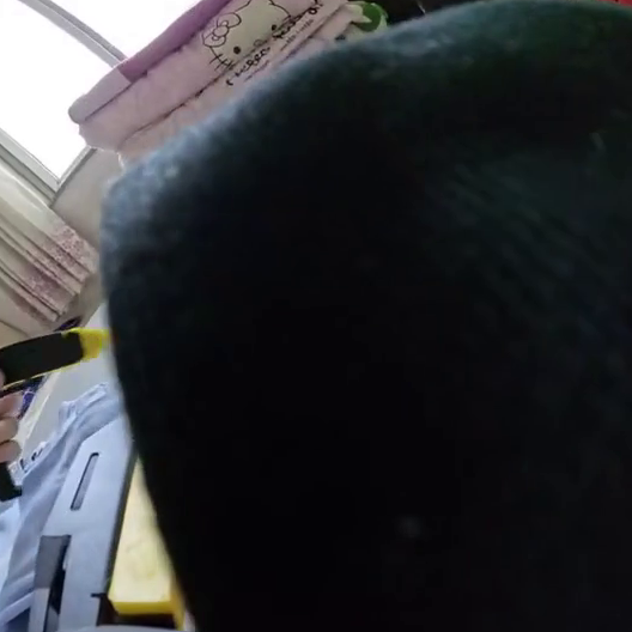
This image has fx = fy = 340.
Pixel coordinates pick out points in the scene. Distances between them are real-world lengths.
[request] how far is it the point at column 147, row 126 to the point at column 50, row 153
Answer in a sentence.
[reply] From the point at column 147, row 126 to the point at column 50, row 153 it is 4.9 ft.
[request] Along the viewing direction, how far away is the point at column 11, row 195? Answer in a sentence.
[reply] From where the picture was taken, the point at column 11, row 195 is about 4.6 ft away.
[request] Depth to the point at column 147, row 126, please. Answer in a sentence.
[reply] Relative to the camera, the point at column 147, row 126 sits at a depth of 3.3 ft.
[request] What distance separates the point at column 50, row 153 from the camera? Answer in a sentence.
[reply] The picture puts the point at column 50, row 153 at a depth of 5.8 ft.
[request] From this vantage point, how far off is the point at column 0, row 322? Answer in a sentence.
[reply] The distance from the camera to the point at column 0, row 322 is 6.0 ft.
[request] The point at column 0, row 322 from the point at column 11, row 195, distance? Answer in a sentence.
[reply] The distance from the point at column 0, row 322 to the point at column 11, row 195 is 3.5 ft.
